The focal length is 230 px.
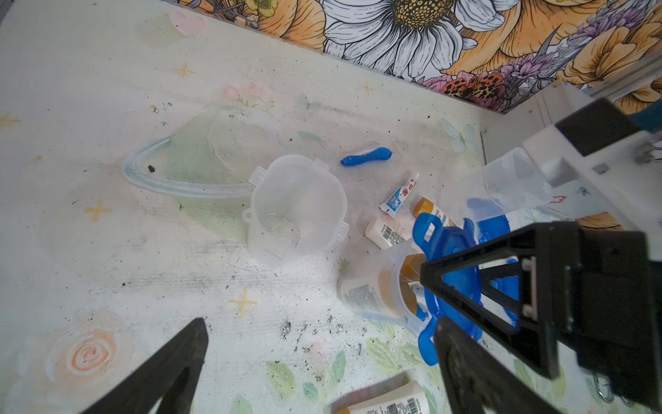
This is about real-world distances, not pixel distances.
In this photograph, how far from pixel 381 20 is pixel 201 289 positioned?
0.514 meters

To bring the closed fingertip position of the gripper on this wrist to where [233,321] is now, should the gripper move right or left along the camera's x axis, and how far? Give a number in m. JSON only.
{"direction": "left", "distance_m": 0.100}

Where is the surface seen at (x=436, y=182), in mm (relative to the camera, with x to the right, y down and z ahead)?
(218, -33, 447)

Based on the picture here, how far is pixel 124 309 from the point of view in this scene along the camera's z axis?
23.0 centimetres

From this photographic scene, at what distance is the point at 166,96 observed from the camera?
1.045 ft

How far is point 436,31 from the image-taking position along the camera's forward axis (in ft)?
1.509

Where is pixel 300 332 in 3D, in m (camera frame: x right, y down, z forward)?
(-0.027, 0.147, 0.277)

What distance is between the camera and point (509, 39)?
18.73 inches

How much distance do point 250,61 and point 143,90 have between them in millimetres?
164

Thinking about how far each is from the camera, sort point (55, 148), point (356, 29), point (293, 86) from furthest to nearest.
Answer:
1. point (356, 29)
2. point (293, 86)
3. point (55, 148)

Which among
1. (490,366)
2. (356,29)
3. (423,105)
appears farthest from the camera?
(423,105)

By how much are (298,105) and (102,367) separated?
15.03 inches

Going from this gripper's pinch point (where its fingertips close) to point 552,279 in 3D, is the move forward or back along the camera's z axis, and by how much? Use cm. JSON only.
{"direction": "forward", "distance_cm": 1.8}

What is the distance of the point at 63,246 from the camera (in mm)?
230

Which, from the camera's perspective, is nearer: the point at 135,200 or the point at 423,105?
the point at 135,200

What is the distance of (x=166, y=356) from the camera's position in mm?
73

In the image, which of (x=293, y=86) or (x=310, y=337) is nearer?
(x=310, y=337)

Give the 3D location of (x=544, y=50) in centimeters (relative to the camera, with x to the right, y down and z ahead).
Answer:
(47.9, -30.3, 50.2)

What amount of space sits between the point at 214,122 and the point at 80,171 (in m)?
0.155

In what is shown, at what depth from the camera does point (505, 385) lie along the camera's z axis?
0.203ft

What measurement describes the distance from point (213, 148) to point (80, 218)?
15.4 centimetres

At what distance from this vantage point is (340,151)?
392 millimetres

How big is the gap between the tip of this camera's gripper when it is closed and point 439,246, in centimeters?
12.8

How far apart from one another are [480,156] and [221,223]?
550 millimetres

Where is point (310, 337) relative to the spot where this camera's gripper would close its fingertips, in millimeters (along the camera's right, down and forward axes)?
(-16, 103, 183)

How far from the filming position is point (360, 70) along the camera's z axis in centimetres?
48.2

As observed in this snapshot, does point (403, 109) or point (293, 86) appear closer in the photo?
point (293, 86)
